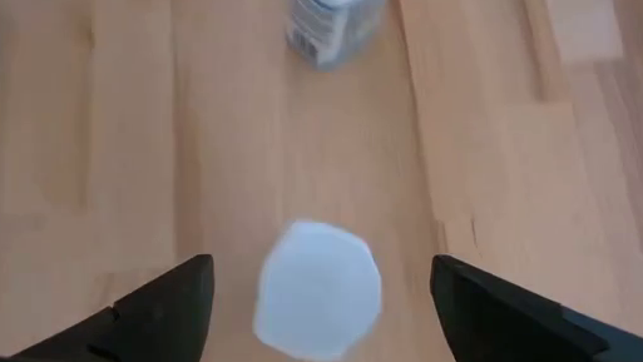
Q1. Camera-to-point at 430,59 range in m?
A1. 0.251 m

Q2. Report the depth value at the point at 357,259. (Unit: m)
A2. 0.130 m

Q3. Which object lies further away from the lens, the point at 169,328 or the point at 130,104?
A3. the point at 130,104

Q4. What depth does the camera see the point at 347,135 at in m?
A4. 0.232 m

Q5. distance from camera to the point at 4,49 in m?
A5. 0.223 m

Q6. Estimate the distance between the camera and the point at 519,231. (Unit: m)
A6. 0.228 m

